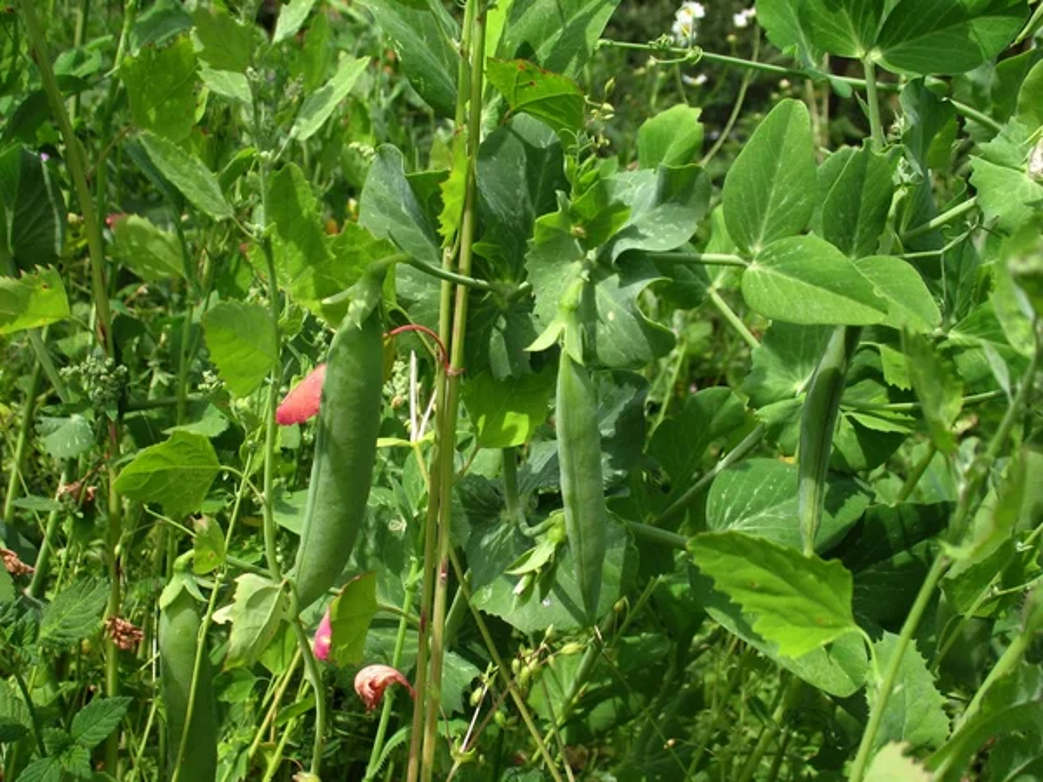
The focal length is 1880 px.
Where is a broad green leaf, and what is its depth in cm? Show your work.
Pixel: (779, 589)
Opposite edges: (692, 539), (856, 631)
Apparent span = √((856 - 692)² + (631 - 539)²) = 188 px
True span ≈ 4.8 cm
Distance = focal length × true span / apparent span = 1880 × 4.8 / 188 = 48.0 cm
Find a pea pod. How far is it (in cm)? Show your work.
Pixel: (339, 457)
Opposite edges: (315, 600), (374, 311)
Apparent span = √((374 - 315)² + (600 - 311)²) = 295 px
True span ≈ 8.1 cm
Distance = focal length × true span / apparent span = 1880 × 8.1 / 295 = 51.6 cm
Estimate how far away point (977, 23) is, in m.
0.630
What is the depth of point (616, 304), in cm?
56.4
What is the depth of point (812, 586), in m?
0.482
